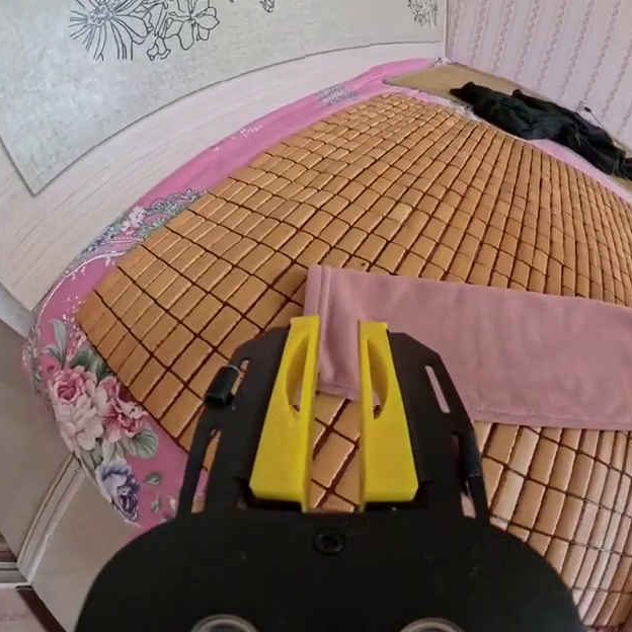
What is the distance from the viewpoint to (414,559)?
4.0cm

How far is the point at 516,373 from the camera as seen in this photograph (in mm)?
238

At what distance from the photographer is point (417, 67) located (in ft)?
2.79

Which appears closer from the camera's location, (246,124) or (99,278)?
(99,278)

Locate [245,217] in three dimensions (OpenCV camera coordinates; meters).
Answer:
(-0.095, -0.131, 0.363)

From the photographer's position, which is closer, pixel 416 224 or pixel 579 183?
pixel 416 224

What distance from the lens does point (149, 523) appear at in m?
0.19

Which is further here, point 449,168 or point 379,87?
point 379,87

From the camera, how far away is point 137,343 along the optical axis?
0.27 meters

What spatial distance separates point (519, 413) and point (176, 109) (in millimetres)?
622

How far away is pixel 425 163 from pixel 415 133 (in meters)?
0.13

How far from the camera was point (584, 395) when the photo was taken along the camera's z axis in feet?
0.70

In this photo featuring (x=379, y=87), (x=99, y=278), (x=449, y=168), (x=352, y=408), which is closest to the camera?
(x=352, y=408)

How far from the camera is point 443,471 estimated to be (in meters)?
0.06

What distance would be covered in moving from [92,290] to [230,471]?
375 mm

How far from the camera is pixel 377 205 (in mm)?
368

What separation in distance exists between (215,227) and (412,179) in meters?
0.31

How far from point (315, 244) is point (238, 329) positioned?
0.14 meters

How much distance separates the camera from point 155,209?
388mm

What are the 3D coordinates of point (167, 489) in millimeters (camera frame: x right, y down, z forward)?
(-132, 149, 203)

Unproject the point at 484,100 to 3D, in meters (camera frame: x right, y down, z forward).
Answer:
(0.471, -0.626, 0.587)

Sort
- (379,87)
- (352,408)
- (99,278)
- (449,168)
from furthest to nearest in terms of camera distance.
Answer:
(379,87) → (449,168) → (99,278) → (352,408)

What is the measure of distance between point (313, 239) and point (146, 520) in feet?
1.12
